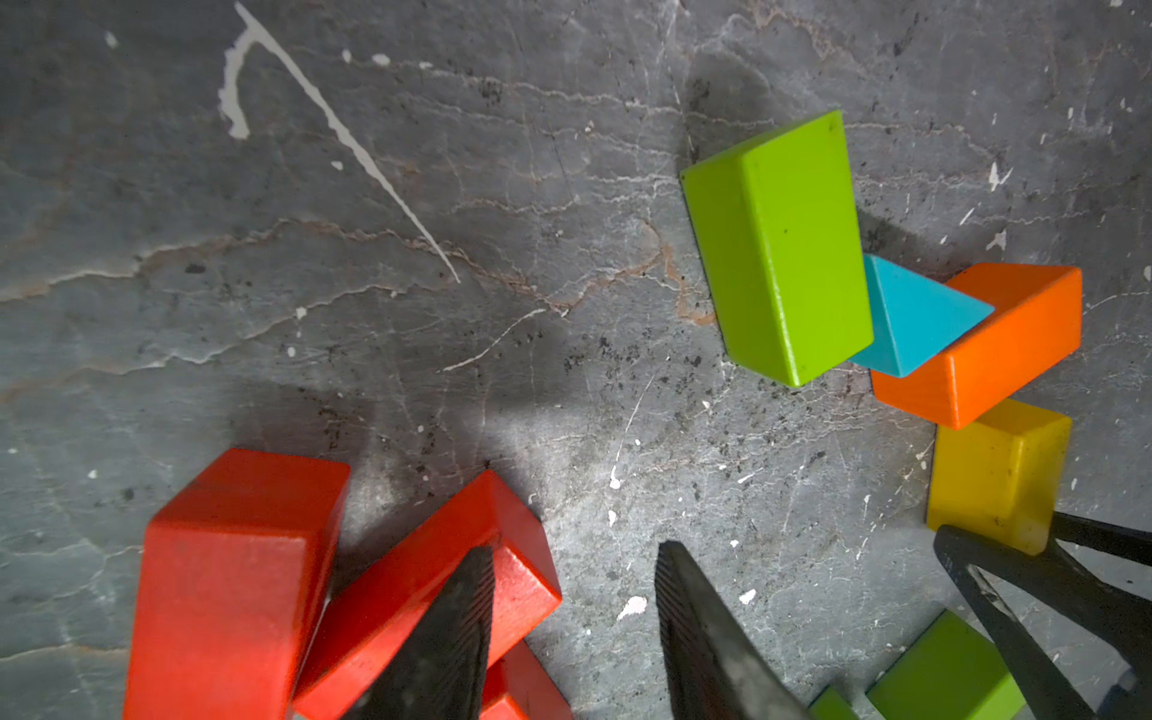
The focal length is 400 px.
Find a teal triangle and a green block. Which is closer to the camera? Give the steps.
Teal triangle: pixel (921, 313), depth ~ 11.7 cm
Green block: pixel (770, 198), depth ~ 9.6 cm
Comparison: 9.6 < 11.7
Closer: green block
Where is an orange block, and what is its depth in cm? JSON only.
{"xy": [1029, 333], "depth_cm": 13.3}
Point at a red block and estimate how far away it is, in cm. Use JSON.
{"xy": [242, 538], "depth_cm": 8.0}
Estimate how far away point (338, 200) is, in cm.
9.8
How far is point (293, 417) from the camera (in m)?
0.10
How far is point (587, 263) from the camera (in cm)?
11.8
